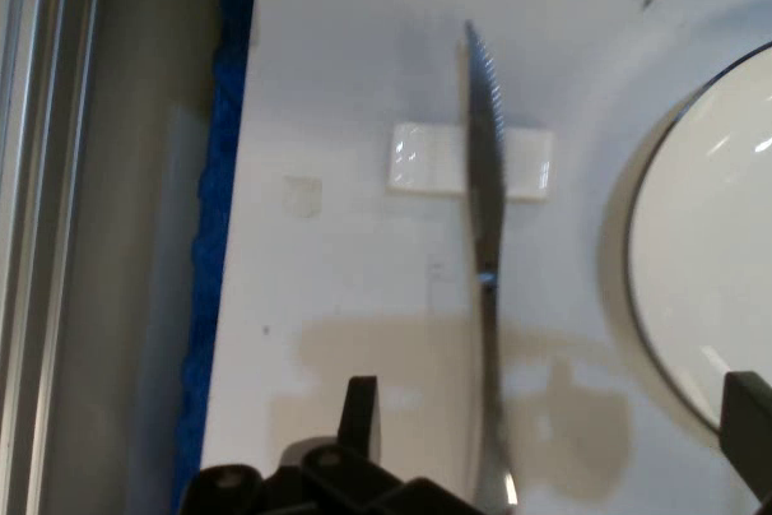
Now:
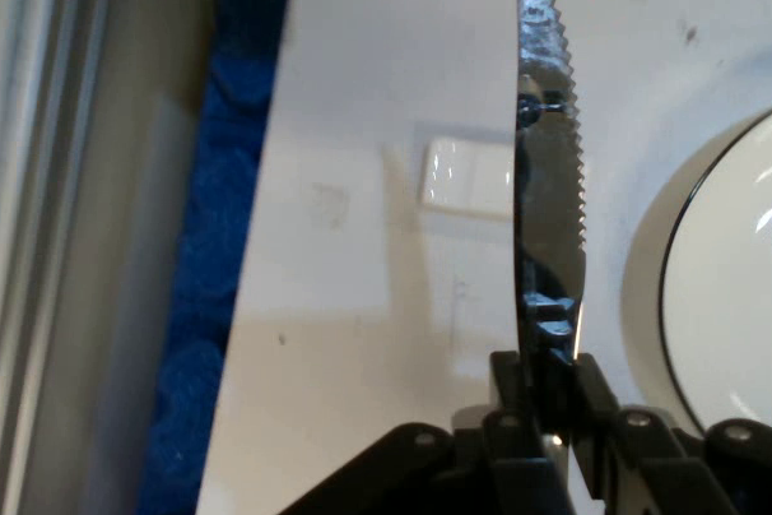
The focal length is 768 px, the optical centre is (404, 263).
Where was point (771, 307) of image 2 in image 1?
[742, 271]
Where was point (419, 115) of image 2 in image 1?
[384, 102]
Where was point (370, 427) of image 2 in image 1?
hidden
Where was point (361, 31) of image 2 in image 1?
[323, 25]
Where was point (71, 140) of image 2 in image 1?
[68, 152]
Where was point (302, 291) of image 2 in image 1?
[283, 281]
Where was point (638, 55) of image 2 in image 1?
[595, 26]
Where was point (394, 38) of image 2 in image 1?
[355, 30]
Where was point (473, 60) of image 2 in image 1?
[432, 44]
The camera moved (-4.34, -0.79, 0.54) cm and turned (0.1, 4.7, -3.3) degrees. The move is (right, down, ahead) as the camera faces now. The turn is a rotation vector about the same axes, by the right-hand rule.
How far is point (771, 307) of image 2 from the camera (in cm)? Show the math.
Same point in image 1: (742, 271)
Lens distortion: small
With the camera's turn undone = (742, 271) rotated by (-0.1, -4.7, 3.3) degrees = (668, 289)
Shift in x = 668 − 771 = -103 px
Pixels from centre = 668 − 404 = 264 px
Depth = (focal length × move right − pixels from centre × move ahead) ÷ shift = (768 × (-4.34) − 264 × 0.54) ÷ (-103) = (-3333.12 − 142.56) ÷ (-103) = -3475.68 ÷ (-103) = 33.7 cm
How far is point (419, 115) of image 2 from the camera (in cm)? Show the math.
Same point in image 1: (384, 102)
Lens distortion: small
With the camera's turn undone = (384, 102) rotated by (-0.1, -4.7, 3.3) degrees = (330, 100)
Shift in x = 330 − 419 = -89 px
Pixels from centre = 330 − 404 = -74 px
Depth = (focal length × move right − pixels from centre × move ahead) ÷ shift = (768 × (-4.34) − (-74) × 0.54) ÷ (-89) = (-3333.12 − (-39.96)) ÷ (-89) = -3293.16 ÷ (-89) = 37.0 cm
